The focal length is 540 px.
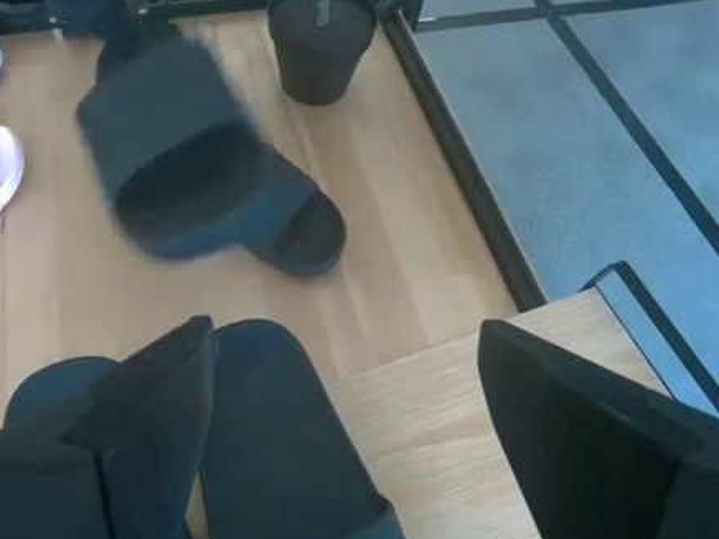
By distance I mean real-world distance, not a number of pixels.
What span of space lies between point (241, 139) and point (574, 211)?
5.785 feet

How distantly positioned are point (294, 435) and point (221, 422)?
0.039 meters

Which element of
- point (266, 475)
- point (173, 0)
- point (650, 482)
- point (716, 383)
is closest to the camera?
point (650, 482)

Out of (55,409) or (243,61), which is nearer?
(55,409)

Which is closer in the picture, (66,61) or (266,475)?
(266,475)

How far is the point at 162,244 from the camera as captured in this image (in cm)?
24.7

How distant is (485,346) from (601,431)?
3.6 cm

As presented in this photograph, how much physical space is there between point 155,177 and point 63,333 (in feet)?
0.938

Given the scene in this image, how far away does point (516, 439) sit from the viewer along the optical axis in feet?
0.310

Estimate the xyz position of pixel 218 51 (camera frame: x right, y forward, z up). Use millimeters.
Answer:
(-179, 660, 276)

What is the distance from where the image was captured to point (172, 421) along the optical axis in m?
0.082

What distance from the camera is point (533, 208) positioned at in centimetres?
181.4

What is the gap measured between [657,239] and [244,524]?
1.908 m

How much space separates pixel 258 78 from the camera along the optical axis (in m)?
0.649

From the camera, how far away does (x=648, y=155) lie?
2.034 m

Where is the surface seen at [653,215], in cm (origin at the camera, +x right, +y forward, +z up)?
(98.0, 190.2, 18.3)

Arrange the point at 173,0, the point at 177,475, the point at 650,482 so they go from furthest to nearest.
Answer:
the point at 173,0, the point at 177,475, the point at 650,482

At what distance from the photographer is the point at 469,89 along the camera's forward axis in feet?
6.663

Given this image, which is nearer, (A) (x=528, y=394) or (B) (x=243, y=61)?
(A) (x=528, y=394)

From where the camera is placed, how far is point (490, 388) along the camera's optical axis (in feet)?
0.341

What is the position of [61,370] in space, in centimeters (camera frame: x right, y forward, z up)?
(-16.2, 27.6, -5.5)

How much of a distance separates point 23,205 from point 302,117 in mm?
319

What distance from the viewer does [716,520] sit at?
0.057 meters
